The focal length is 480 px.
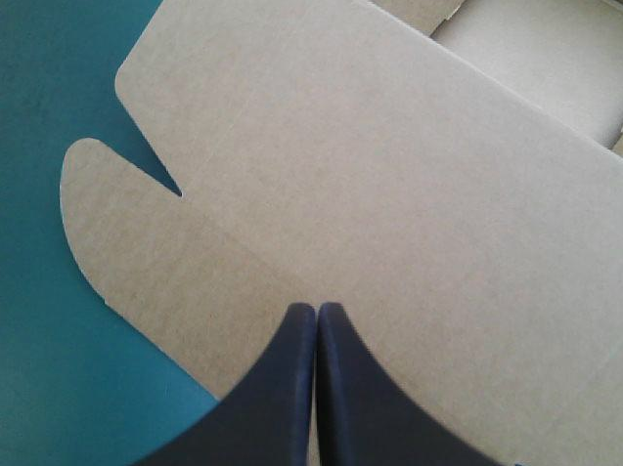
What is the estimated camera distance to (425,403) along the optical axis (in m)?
0.196

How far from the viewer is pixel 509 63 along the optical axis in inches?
15.78

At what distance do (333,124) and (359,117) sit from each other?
0.012 meters

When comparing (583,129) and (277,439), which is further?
(583,129)

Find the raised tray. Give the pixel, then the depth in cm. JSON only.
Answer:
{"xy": [547, 49], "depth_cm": 40.3}

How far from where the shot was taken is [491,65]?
15.83 inches

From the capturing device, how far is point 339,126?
0.216 metres

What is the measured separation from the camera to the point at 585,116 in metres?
0.387

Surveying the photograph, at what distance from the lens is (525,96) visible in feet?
1.293

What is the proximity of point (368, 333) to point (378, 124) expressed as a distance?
9.1 centimetres

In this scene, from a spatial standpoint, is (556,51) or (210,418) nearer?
(210,418)

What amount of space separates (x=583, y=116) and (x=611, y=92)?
3.4 centimetres

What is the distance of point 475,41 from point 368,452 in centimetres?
41.5

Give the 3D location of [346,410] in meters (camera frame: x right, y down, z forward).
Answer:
(0.005, 0.027, 0.075)

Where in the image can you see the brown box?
[390, 175]

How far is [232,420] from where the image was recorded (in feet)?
0.234

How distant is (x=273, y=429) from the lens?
2.71 inches

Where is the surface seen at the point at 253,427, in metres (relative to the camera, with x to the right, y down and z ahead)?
(-0.008, 0.027, 0.069)

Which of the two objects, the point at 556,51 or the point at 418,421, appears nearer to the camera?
the point at 418,421
